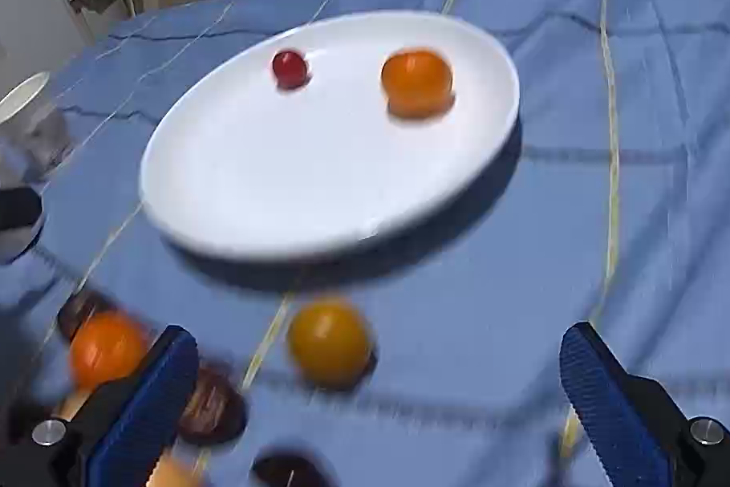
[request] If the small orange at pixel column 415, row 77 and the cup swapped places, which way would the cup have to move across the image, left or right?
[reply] right
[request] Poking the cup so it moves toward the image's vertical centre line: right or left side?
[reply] left
